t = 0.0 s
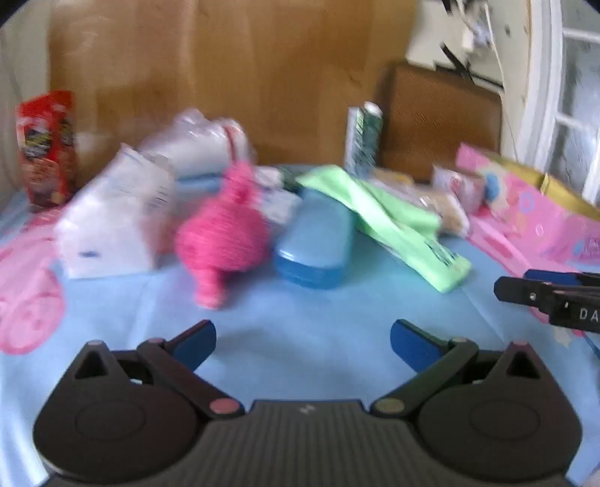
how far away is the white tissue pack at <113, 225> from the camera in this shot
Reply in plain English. The distance from the camera to the white tissue pack at <113, 225> comes out to 15.2 cm.
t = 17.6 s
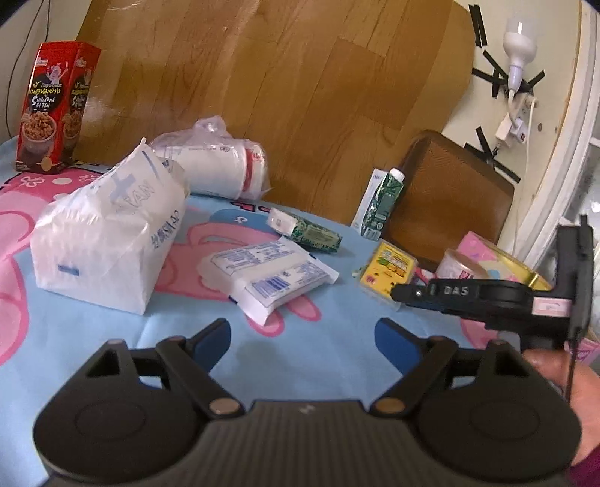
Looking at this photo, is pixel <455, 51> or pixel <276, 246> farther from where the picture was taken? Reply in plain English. Of pixel <455, 51> and pixel <276, 246>, the camera is farther from pixel <455, 51>.
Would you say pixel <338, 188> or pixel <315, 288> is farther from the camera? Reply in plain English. Of pixel <338, 188> and pixel <315, 288>, the one sitting further away is pixel <338, 188>.
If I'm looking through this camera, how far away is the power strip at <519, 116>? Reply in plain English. The estimated depth of the power strip at <519, 116> from the camera is 43.3 cm.
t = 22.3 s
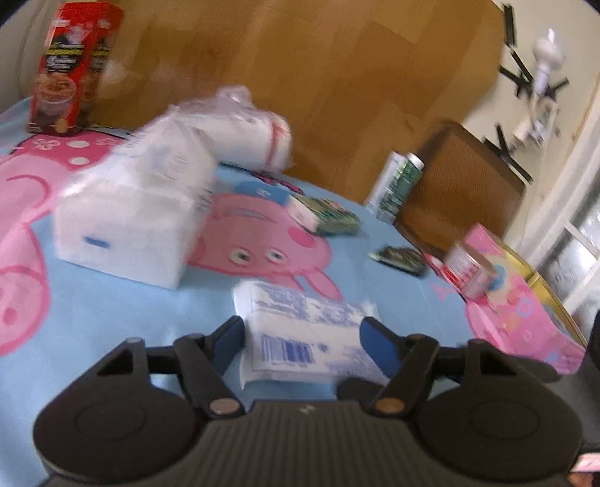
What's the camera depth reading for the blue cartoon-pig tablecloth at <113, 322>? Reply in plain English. From the viewpoint of this photo, the blue cartoon-pig tablecloth at <113, 322> is 12.1 cm away.
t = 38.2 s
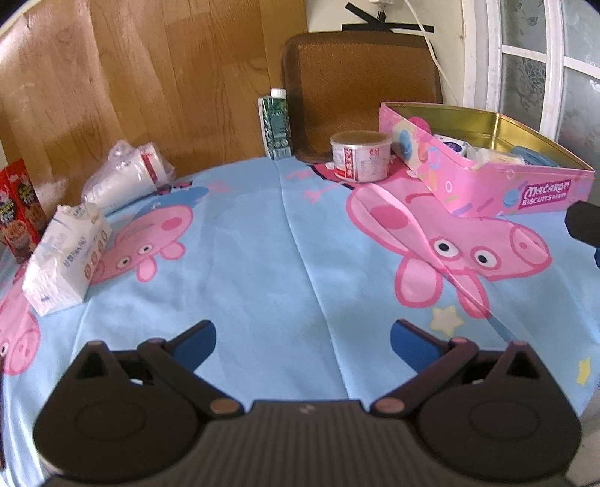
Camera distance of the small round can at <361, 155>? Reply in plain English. The distance between the lens and the small round can at <361, 155> is 33.8 cm.
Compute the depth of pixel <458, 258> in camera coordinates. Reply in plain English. Pixel <458, 258> is at a depth of 23.0 cm.
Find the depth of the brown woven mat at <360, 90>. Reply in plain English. The estimated depth of the brown woven mat at <360, 90> from the camera is 49.1 cm.
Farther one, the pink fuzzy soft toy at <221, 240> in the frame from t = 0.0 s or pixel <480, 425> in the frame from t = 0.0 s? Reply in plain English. Of the pink fuzzy soft toy at <221, 240> in the frame from t = 0.0 s and pixel <480, 425> in the frame from t = 0.0 s, the one sitting further away is the pink fuzzy soft toy at <221, 240> in the frame from t = 0.0 s.
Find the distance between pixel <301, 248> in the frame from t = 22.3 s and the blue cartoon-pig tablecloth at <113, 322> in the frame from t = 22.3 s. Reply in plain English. Going straight from pixel <301, 248> in the frame from t = 22.3 s to the blue cartoon-pig tablecloth at <113, 322> in the frame from t = 22.3 s covers 18.2 cm.
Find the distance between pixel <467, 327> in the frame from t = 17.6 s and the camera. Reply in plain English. In camera coordinates, pixel <467, 327> in the frame from t = 17.6 s has a depth of 28.5 cm.
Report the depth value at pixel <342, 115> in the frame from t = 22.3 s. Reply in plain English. The scene depth at pixel <342, 115> in the frame from t = 22.3 s is 44.0 cm.
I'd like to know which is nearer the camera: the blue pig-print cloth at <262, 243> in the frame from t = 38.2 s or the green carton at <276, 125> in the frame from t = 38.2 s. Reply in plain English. In the depth comparison of the blue pig-print cloth at <262, 243> in the frame from t = 38.2 s and the green carton at <276, 125> in the frame from t = 38.2 s, the closer one is the blue pig-print cloth.
